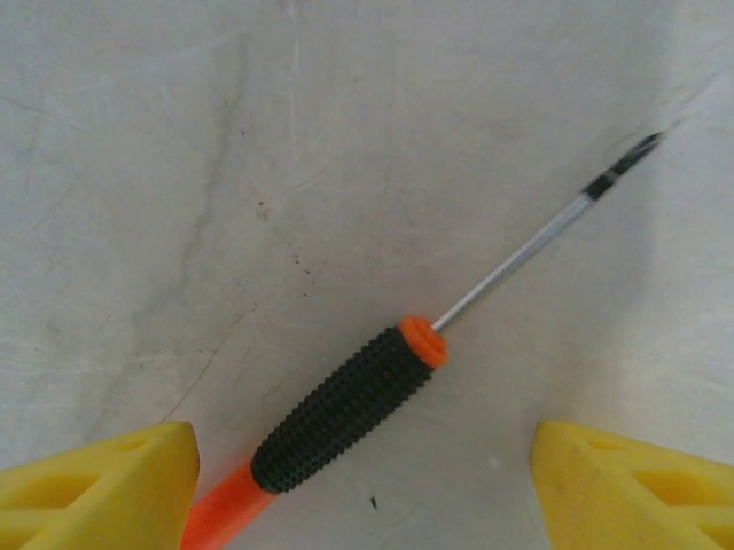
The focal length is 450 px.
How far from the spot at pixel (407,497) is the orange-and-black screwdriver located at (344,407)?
3.0 centimetres.
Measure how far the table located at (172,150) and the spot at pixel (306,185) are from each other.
2.7 centimetres.
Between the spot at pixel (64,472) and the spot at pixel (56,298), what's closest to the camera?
The spot at pixel (64,472).
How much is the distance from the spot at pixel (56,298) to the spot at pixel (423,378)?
8.1 centimetres.
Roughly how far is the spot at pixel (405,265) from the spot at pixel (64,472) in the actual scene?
6.7 centimetres.
